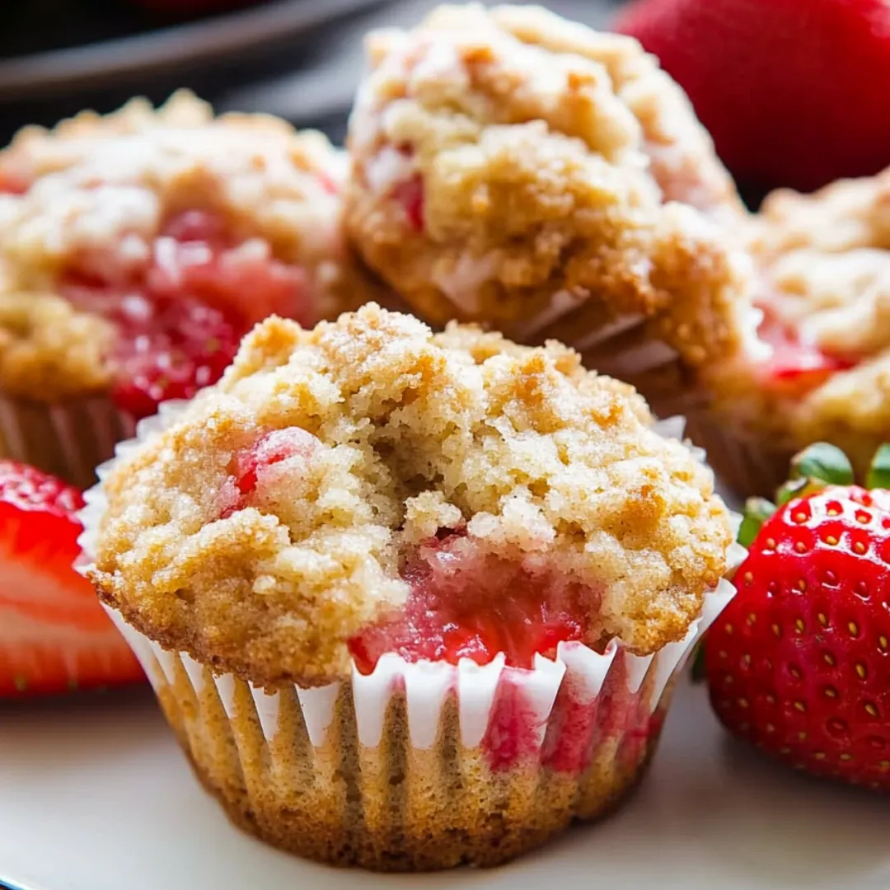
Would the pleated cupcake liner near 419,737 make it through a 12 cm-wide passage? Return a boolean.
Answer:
true
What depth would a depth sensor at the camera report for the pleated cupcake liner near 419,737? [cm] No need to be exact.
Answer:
Maybe 20 cm.
